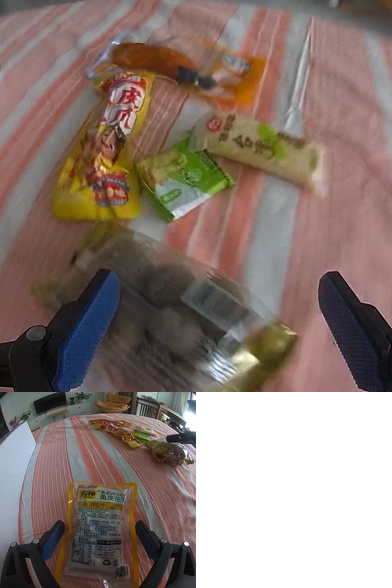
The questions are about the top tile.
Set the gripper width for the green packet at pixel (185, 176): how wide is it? 5.1 centimeters.
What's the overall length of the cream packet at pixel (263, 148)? 9.9 centimeters.
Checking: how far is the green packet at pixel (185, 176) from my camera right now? 19.8 centimeters.
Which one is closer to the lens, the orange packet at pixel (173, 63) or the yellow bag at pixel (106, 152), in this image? The yellow bag.
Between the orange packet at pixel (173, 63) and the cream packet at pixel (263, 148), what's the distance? 13.6 centimeters.
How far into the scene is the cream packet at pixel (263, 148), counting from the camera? 19.8 centimeters.
